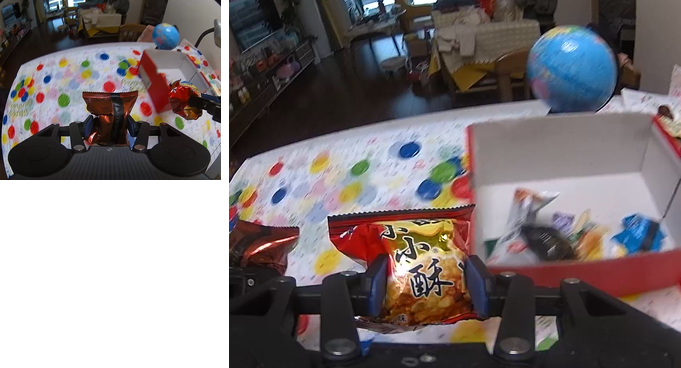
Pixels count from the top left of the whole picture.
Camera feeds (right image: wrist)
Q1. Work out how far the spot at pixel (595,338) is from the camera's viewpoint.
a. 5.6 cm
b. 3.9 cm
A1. a

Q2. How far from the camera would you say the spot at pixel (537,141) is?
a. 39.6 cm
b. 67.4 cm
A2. a

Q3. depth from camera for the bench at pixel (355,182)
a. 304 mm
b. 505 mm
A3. b

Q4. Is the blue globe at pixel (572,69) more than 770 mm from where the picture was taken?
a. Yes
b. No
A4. b

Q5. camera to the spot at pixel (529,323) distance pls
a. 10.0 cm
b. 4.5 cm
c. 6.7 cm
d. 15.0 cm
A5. c

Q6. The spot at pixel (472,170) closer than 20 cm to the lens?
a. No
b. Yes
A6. a

